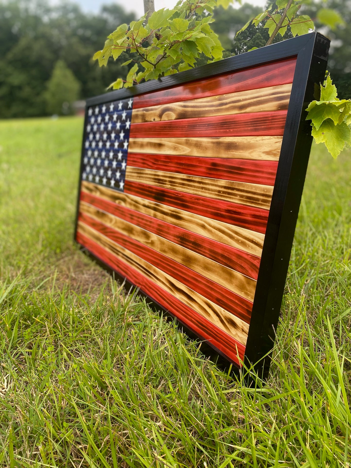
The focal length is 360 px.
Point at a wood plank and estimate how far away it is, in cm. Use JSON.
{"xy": [184, 217], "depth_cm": 84.9}
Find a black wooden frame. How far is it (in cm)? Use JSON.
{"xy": [282, 184], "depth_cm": 64.3}
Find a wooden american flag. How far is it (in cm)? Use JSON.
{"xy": [188, 192], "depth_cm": 83.9}
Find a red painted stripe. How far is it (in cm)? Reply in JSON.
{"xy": [181, 236], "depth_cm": 85.8}
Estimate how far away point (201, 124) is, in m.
0.80
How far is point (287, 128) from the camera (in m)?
0.64
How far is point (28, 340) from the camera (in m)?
0.82
